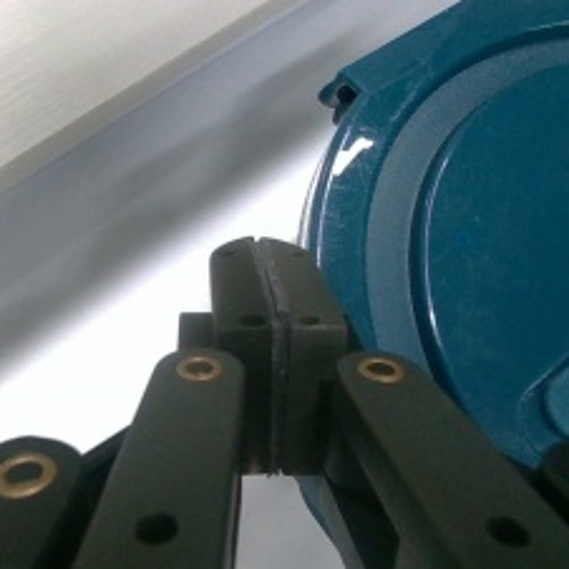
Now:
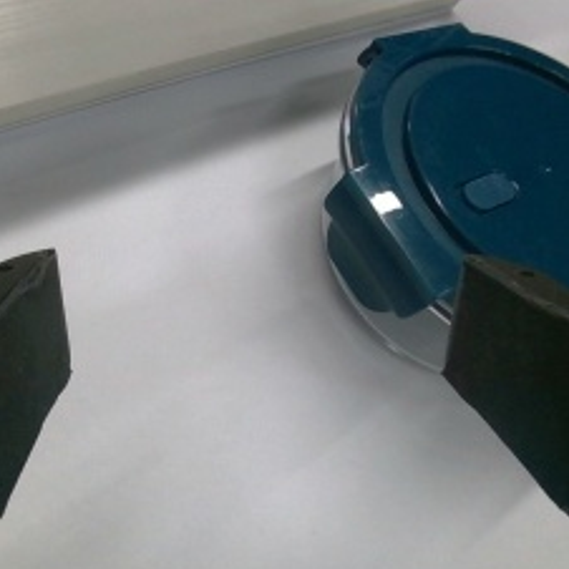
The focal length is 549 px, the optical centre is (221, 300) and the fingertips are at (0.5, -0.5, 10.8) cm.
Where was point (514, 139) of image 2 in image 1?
out of view
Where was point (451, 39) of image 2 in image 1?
[494, 23]
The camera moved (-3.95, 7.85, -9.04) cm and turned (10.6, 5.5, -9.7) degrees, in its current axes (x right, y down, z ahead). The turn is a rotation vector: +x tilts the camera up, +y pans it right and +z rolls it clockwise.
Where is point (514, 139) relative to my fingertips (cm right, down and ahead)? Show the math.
Same point in image 1: out of view, so can't triangulate
Depth by eye ≈ 20.0 cm
Right of the camera = (x - centre x) × depth / focal length = (514 - 221) × 20.0 / 549 = 10.7 cm
Down from the camera = (y - centre y) × depth / focal length = (139 - 300) × 20.0 / 549 = -5.9 cm
Offset = (right, down, depth) - fingertips = (10.7, -5.9, 20.0) - (0.5, -0.5, 10.8) = (10.2, -5.4, 9.2) cm
Would closing now pinch that exact spot? no
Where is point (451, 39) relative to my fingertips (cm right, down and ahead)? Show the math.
Same point in image 1: (494, 23)
Lens distortion: small
Without the rotation = (494, 23) rotated by (-10.6, -5.5, 9.7) degrees = (446, 188)
Disparity in y = 188 - 39 = 149 px
Pixels from centre = 188 - 300 = -112 px
Depth = (focal length × move down - pixels from centre × move ahead) / disparity = (549 × 7.85 - (-112) × (-9.04)) / 149 = (4309.65 - 1012.48) / 149 = 3297.17 / 149 = 22.1 cm
Right of the camera ≈ 9.4 cm
Down from the camera ≈ -10.6 cm
Offset = (right, down, depth) - fingertips = (9.4, -10.6, 22.1) - (0.5, -0.5, 10.8) = (8.9, -10.1, 11.3) cm
Would closing now pinch that exact spot? no
